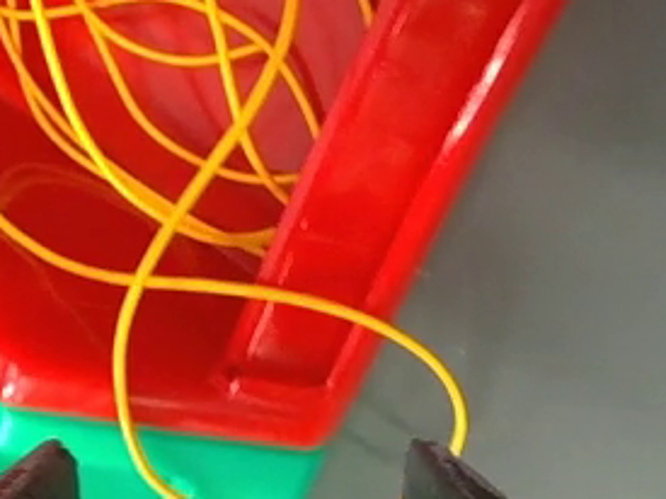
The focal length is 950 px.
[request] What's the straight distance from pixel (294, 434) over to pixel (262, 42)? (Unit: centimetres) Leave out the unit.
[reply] 8.4
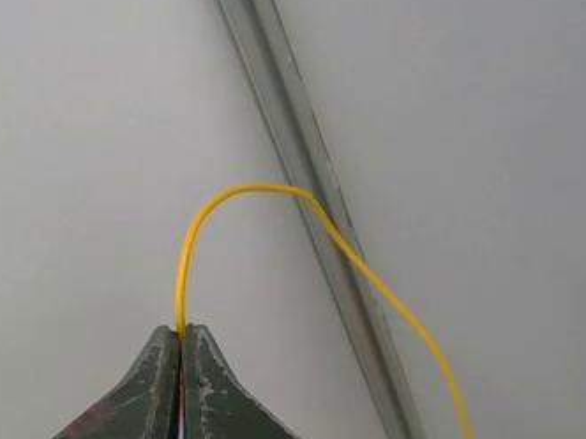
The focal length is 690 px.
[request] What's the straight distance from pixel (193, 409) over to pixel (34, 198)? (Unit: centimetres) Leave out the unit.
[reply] 43.7
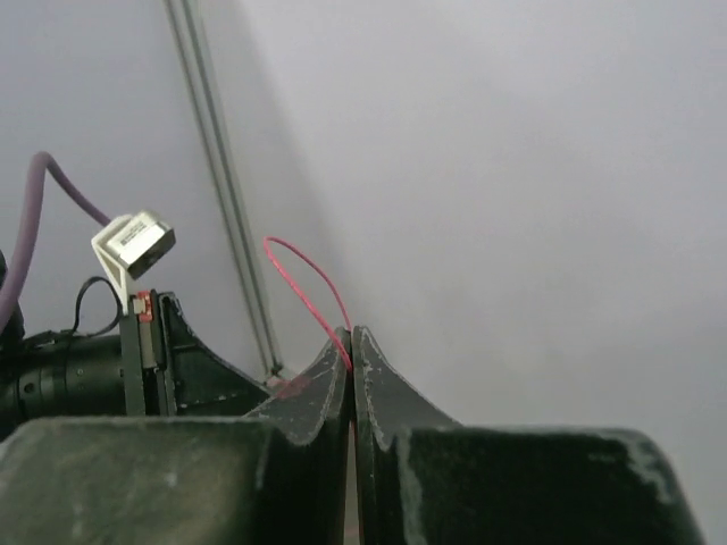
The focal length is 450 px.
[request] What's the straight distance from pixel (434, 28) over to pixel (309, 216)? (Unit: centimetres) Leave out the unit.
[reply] 30.8
